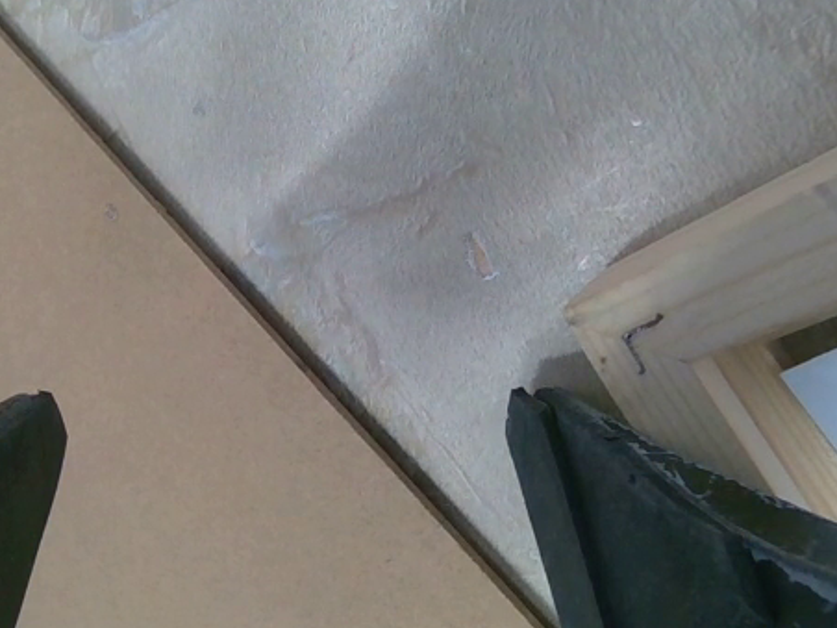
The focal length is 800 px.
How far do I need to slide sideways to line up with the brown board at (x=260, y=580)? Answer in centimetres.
1.3 centimetres left
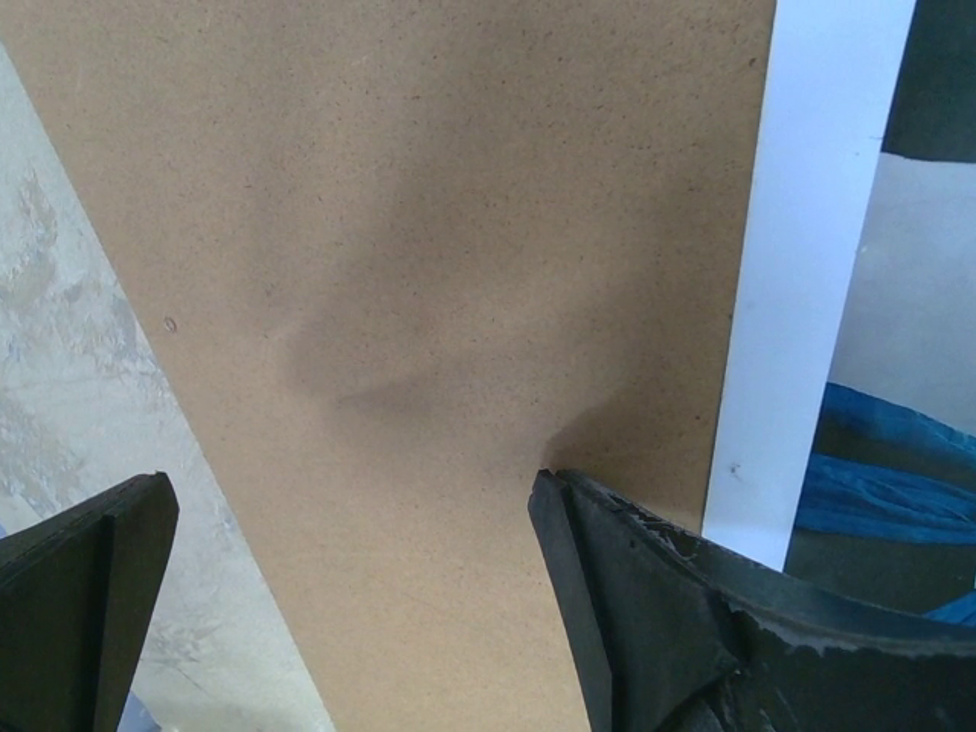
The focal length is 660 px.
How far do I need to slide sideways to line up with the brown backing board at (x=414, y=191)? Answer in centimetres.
1.2 centimetres right
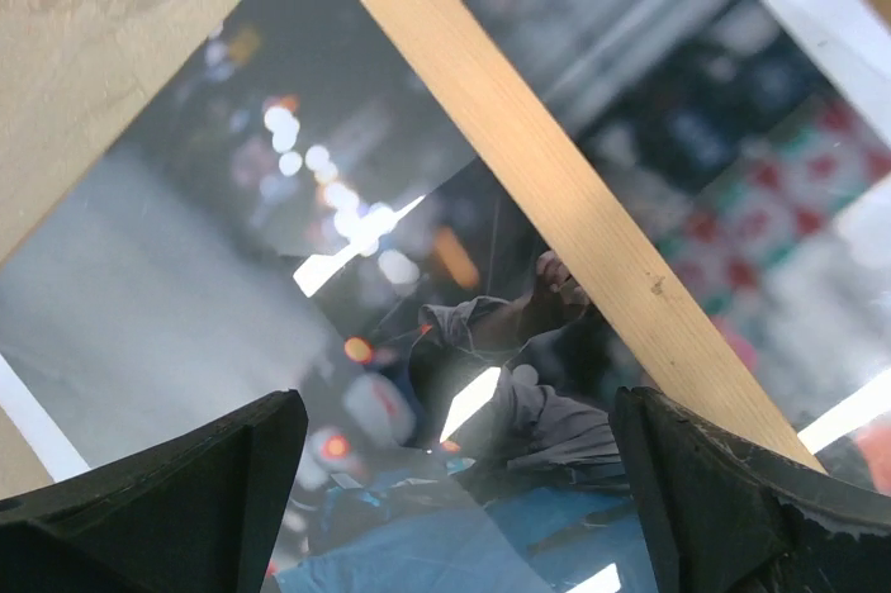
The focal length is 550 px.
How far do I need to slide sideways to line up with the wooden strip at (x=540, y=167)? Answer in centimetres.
2.0 centimetres right
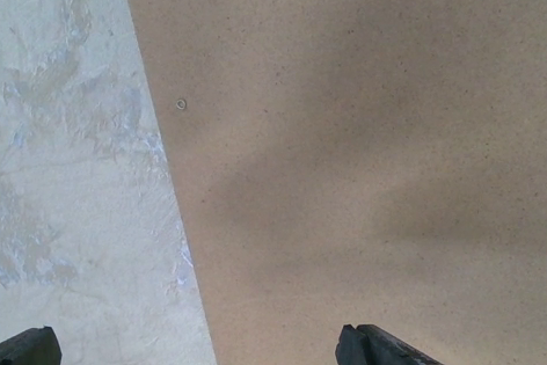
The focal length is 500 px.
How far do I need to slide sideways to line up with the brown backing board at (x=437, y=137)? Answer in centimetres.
7.2 centimetres right
